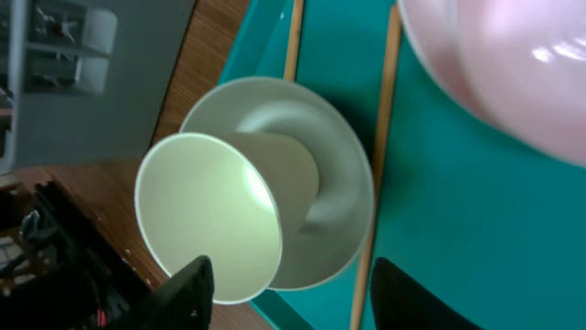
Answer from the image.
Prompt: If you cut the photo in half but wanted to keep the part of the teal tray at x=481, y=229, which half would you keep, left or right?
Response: right

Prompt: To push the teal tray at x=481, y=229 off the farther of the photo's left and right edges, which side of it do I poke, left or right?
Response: right

